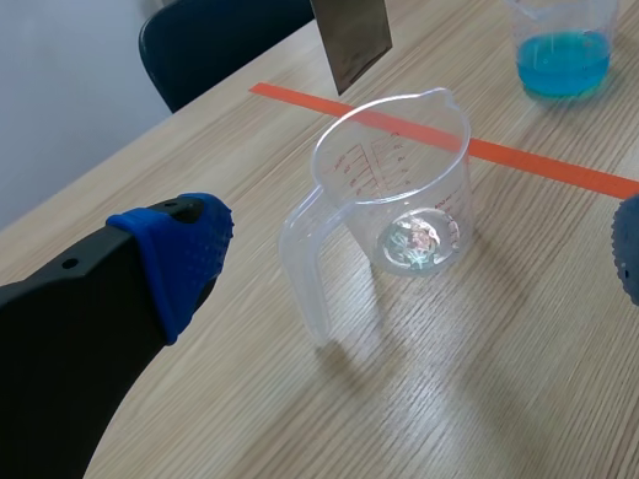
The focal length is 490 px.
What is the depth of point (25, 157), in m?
1.277
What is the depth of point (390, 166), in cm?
33.4
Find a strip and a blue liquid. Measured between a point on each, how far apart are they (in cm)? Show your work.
Strip: pixel (595, 181), depth ≈ 33.1 cm
Blue liquid: pixel (559, 64), depth ≈ 38.5 cm
Gap in the image plane ≈ 9.5 cm
Depth gap = 38.5 - 33.1 = 5.4 cm
Distance = √(gap in the image plane² + depth gap²) = √(9.5² + 5.4²) = 10.9 cm
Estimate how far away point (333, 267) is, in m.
0.336
